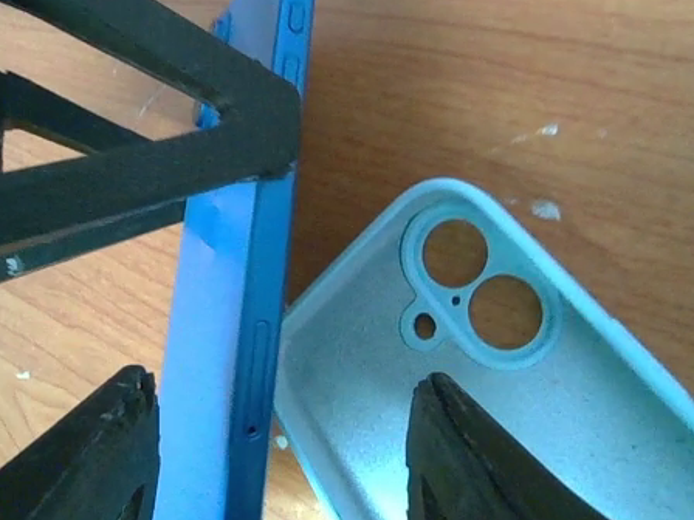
What side-to-side motion aligns the claw with the blue phone case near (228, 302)?
0.4 inches left
How much more forward travel do the fingers need to be level with the blue phone case?
0.9 inches
